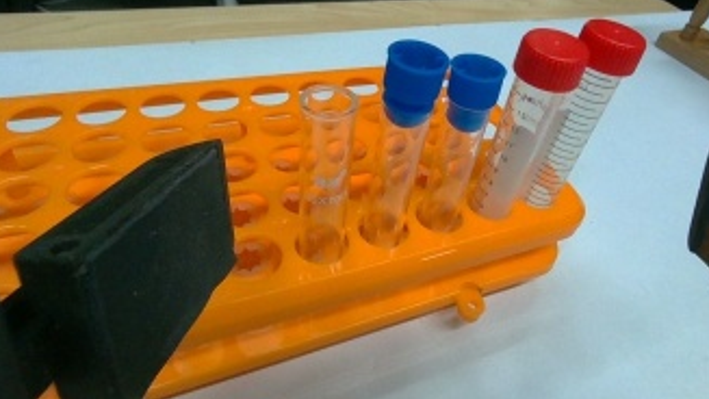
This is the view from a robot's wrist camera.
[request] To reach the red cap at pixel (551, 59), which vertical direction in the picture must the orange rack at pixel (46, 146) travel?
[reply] up
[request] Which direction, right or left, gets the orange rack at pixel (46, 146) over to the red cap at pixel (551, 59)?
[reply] right
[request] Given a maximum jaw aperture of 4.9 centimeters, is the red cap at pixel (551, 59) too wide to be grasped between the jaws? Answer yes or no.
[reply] no
